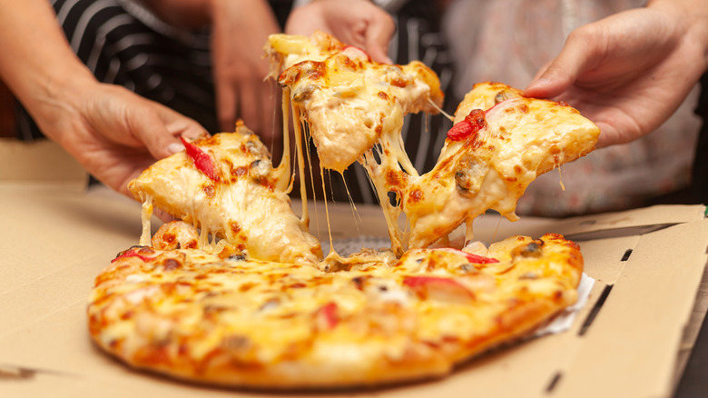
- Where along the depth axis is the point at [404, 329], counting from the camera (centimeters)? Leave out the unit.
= 42.3
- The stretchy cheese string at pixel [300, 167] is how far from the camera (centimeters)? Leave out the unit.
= 58.3
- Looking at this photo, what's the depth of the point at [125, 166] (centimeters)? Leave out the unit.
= 72.6
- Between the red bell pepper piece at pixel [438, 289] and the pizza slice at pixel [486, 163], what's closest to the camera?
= red bell pepper piece
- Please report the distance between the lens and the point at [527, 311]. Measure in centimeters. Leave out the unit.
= 43.8
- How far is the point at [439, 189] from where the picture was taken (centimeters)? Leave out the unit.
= 53.7
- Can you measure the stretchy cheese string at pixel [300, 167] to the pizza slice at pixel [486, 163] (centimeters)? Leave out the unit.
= 12.5
